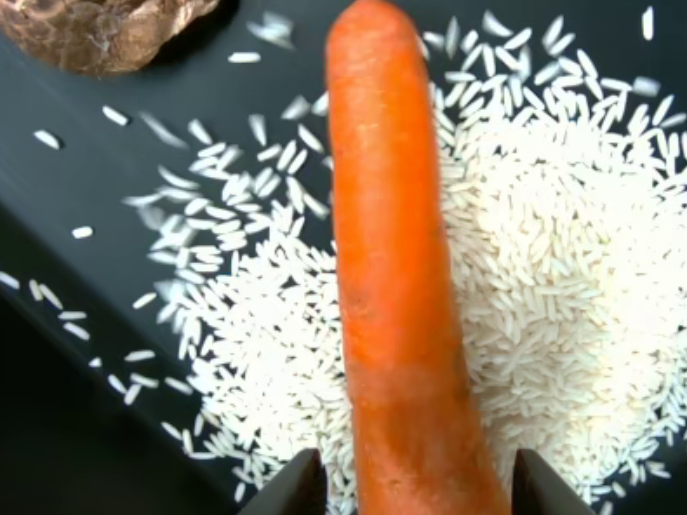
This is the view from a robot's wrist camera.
Query: Is moving up or moving down in the wrist cam view what aims the gripper at the carrot seen at (x=435, y=512)?
Result: Down
Query: Aligning with the black tray seen at (x=2, y=193). Lateral correction? Vertical correction (millimetres)?
Result: 91 mm left and 35 mm up
Query: Determine if the end effector, advanced 31 mm along its pointing direction, would still be short of the carrot seen at (x=435, y=512).
Result: Nope
